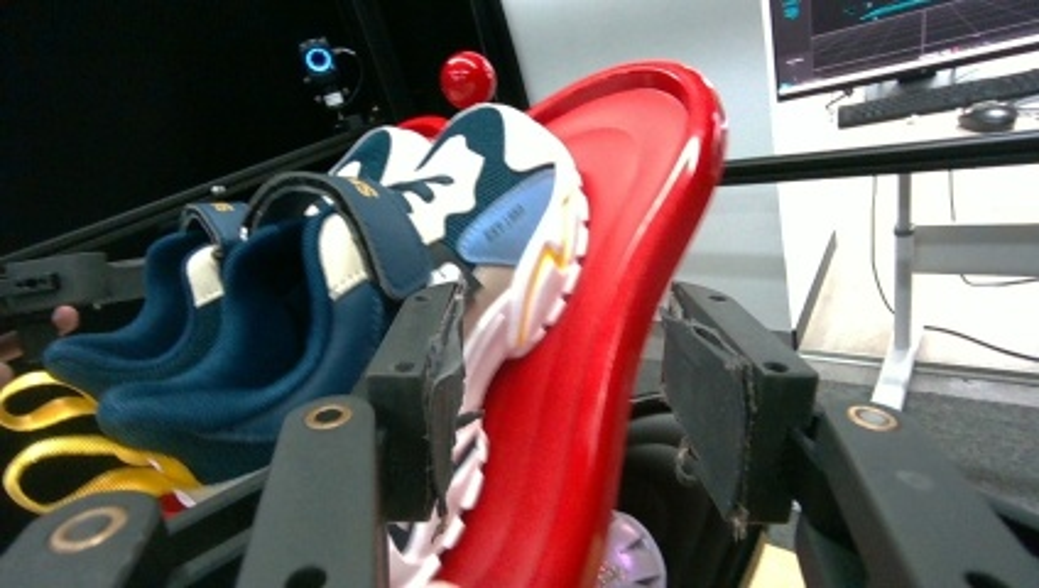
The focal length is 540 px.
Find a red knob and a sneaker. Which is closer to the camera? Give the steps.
Red knob: pixel (466, 74), depth ≈ 30.8 cm
Sneaker: pixel (175, 314), depth ≈ 23.0 cm
Compare the depths: 23.0 < 30.8
Closer to the camera: sneaker
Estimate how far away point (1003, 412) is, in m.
1.30
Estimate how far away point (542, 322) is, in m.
0.21
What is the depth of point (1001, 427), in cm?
126.5
